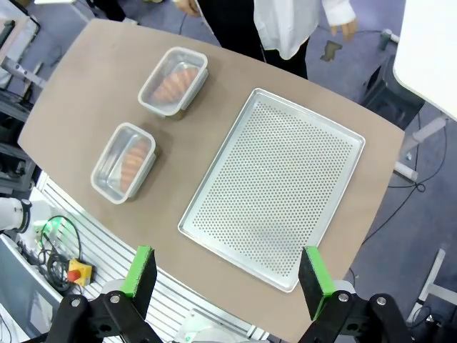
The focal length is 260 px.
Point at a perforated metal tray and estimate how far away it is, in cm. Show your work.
Position in the image: (265, 200)
Edges: (232, 262), (314, 113)
Size in pixels = sqrt((314 - 232)^2 + (262 - 113)^2) = 170 px
True size ≈ 41.0 cm
Distance from the camera = focal length * true size / size in pixels = 260 * 41.0 / 170 = 62.7 cm
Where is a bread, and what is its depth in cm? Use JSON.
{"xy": [170, 91], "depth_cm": 68.3}
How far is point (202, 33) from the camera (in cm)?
176.2
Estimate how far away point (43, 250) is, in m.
0.76
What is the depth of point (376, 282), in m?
1.28
